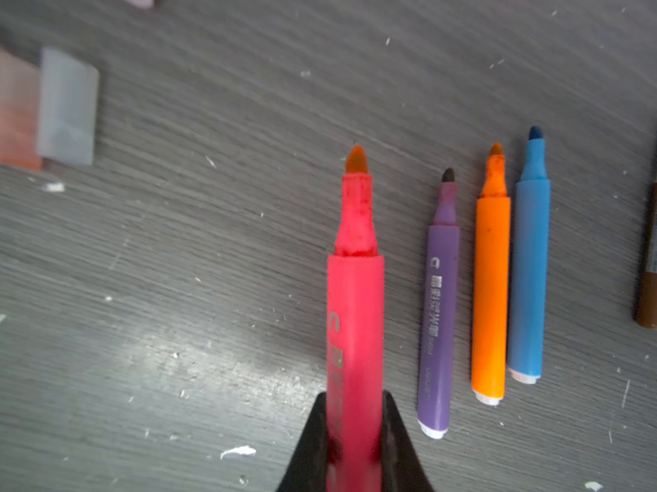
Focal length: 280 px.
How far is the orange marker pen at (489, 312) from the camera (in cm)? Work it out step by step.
Real size: about 12.3 cm
Endpoints: (487, 404), (495, 143)
Apparent size = sqrt((495 - 487)^2 + (404 - 143)^2) = 261 px
Depth = focal length * real size / apparent size = 280 * 12.3 / 261 = 13.2 cm
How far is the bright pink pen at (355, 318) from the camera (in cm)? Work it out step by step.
Real size: about 1.5 cm
Endpoints: (326, 318), (382, 319)
Apparent size = sqrt((382 - 326)^2 + (319 - 318)^2) = 56 px
Depth = focal length * real size / apparent size = 280 * 1.5 / 56 = 7.5 cm
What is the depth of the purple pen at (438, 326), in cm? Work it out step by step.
Real size: about 12.3 cm
Endpoints: (432, 437), (447, 170)
Apparent size = sqrt((447 - 432)^2 + (437 - 170)^2) = 267 px
Depth = focal length * real size / apparent size = 280 * 12.3 / 267 = 12.9 cm
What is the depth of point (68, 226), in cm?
11.5
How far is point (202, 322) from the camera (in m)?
0.13
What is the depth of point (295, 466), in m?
0.06
